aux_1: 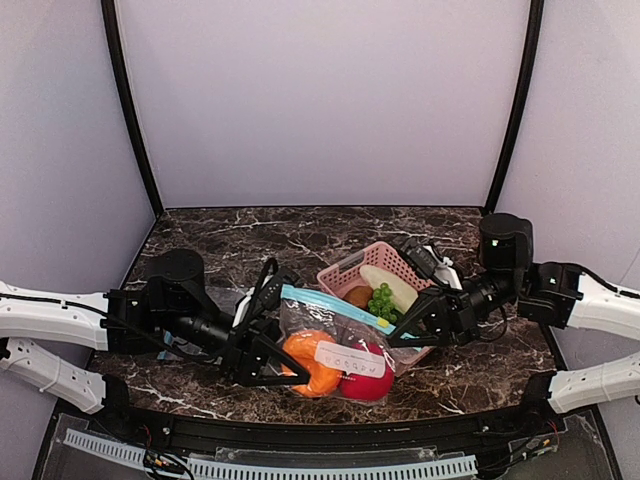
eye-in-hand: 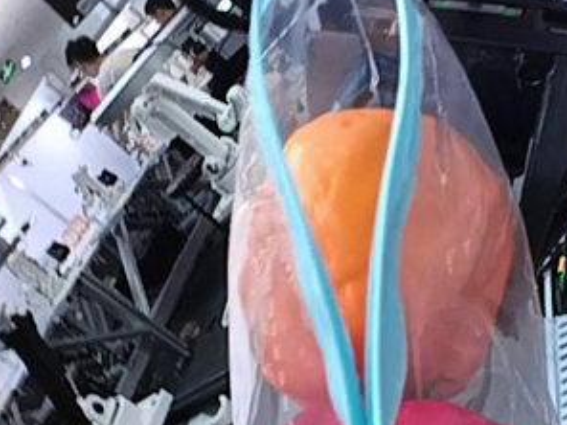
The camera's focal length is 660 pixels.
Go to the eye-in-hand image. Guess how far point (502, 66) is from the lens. Around 0.18 metres.
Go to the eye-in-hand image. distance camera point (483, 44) Around 0.18 metres.
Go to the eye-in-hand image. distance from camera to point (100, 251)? Around 3.79 metres.
